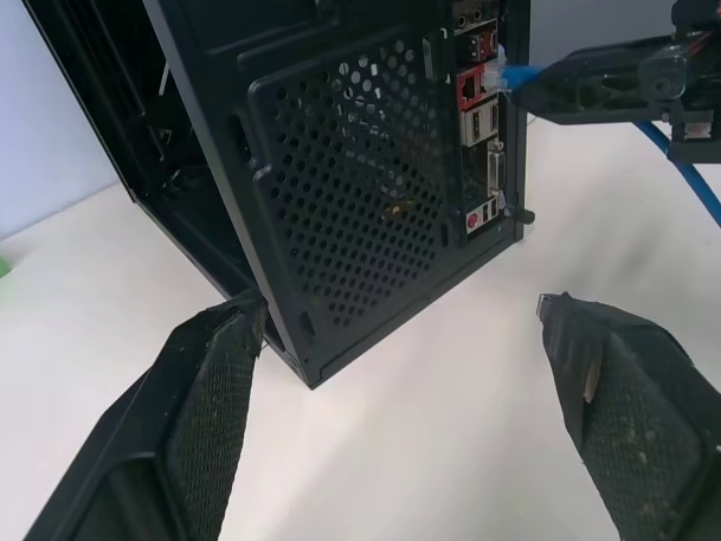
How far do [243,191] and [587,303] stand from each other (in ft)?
0.464

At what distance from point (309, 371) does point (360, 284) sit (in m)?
0.056

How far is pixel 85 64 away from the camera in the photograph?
42.5 cm

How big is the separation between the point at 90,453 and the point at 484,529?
173 mm

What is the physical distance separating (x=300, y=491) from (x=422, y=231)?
15.0 cm

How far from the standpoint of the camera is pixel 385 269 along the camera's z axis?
262 millimetres

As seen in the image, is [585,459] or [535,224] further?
[535,224]

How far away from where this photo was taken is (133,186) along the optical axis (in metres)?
0.503

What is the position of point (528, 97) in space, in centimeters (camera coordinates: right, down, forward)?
(8.0, -8.2, 21.9)

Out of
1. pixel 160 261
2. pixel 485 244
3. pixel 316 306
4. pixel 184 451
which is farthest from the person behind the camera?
pixel 160 261

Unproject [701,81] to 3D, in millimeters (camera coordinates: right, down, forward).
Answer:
(122, -68, 164)

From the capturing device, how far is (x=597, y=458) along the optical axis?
8.0cm

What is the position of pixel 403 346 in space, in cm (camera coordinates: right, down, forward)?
(2.5, 4.5, 27.7)

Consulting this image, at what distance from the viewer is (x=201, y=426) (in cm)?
6.9

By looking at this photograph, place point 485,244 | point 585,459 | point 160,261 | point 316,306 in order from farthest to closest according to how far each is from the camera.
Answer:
point 160,261 > point 485,244 > point 316,306 > point 585,459

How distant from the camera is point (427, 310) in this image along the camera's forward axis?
29.6cm

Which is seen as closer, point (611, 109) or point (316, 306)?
point (611, 109)

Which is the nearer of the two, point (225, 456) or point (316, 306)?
point (225, 456)

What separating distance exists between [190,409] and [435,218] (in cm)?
22.2

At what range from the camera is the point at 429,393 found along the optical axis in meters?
0.248

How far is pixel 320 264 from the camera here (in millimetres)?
232

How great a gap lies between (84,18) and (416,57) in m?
0.347

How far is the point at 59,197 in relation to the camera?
534 millimetres
